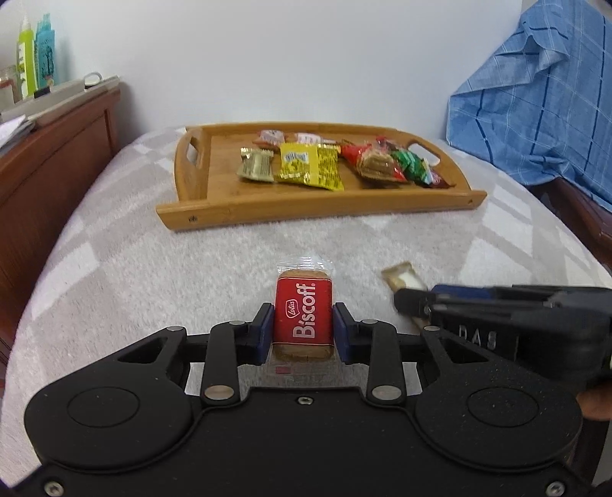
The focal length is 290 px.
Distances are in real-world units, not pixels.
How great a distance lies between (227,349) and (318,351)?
0.197 ft

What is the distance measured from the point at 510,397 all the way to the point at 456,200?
30.5 centimetres

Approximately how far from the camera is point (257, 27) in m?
0.463

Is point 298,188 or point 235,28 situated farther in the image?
point 235,28

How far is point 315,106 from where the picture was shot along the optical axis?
0.606 metres

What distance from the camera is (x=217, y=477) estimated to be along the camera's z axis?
0.036 meters

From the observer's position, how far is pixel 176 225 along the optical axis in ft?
0.769

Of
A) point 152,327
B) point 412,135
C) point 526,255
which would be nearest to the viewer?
point 152,327

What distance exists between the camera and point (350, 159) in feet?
1.099

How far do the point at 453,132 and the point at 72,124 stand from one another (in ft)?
2.693

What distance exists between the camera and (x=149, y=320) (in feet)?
0.581

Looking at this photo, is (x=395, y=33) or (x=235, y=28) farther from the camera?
(x=395, y=33)

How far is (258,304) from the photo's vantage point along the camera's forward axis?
19.5 centimetres

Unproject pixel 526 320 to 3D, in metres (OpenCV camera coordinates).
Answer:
(0.084, 0.030, 0.081)

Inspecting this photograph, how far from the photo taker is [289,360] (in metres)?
0.132

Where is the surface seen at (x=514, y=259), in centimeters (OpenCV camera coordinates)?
(23.9, 2.1, 26.3)

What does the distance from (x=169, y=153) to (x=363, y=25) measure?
49.2 centimetres
